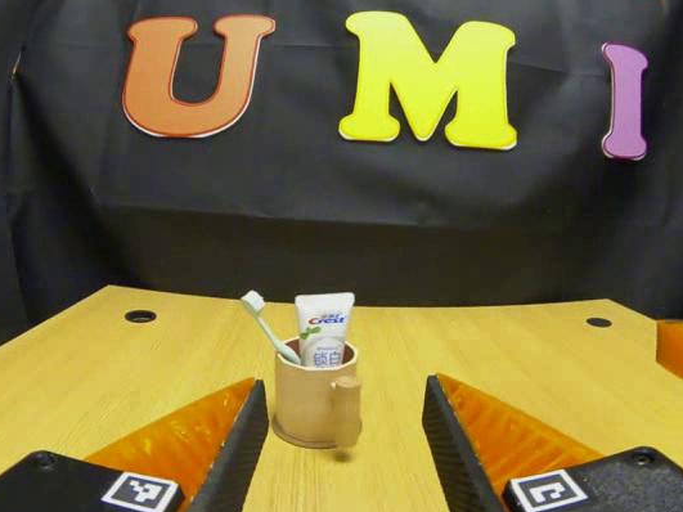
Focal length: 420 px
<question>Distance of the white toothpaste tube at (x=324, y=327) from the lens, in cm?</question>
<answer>Roughly 31.8 cm.</answer>
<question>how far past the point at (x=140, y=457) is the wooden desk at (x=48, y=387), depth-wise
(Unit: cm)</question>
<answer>Roughly 24.7 cm.</answer>
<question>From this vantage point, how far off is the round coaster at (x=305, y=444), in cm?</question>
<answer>Roughly 33.4 cm.</answer>
